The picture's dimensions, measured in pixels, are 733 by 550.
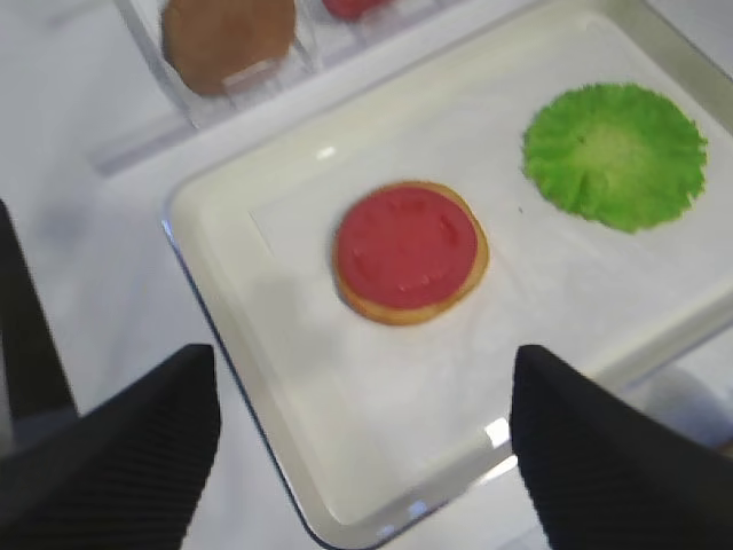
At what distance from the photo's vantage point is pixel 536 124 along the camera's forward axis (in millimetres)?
388

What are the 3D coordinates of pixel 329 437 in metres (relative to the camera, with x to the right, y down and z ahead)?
(-0.023, 0.102, 0.320)

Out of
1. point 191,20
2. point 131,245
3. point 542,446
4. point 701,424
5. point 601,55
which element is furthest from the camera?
point 601,55

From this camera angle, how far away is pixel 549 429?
10.1 centimetres

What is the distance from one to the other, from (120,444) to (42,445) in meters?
0.011

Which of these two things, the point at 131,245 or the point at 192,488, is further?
the point at 131,245

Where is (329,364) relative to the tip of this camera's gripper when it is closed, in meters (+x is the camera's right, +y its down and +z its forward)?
(-0.024, 0.039, 0.213)

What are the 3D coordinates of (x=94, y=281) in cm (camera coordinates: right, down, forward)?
(-18.2, 1.6, 37.2)

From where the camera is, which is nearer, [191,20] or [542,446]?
[542,446]

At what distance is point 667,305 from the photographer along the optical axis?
1.098 feet

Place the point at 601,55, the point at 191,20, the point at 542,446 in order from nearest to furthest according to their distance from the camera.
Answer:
the point at 542,446 < the point at 191,20 < the point at 601,55

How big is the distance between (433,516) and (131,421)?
0.257m

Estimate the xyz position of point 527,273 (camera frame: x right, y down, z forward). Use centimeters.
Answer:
(9.8, 1.0, 34.9)

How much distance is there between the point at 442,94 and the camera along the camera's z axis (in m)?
0.406

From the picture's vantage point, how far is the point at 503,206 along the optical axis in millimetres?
367

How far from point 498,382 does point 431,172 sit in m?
0.146

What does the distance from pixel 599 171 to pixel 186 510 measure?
1.115 feet

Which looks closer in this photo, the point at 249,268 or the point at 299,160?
the point at 249,268

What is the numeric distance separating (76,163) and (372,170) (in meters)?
0.218

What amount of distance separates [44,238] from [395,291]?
249 mm

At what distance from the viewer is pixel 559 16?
42.3cm

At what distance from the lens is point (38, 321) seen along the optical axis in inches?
14.40

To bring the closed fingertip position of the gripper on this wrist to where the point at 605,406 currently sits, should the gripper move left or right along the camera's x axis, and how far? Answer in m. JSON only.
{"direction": "right", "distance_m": 0.038}

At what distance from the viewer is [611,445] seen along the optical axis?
79mm

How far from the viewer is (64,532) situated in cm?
6.3

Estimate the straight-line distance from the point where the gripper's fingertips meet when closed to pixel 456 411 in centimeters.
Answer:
21.4

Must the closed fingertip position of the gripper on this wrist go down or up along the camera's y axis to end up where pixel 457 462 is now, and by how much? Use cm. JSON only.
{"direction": "down", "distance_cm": 8.8}
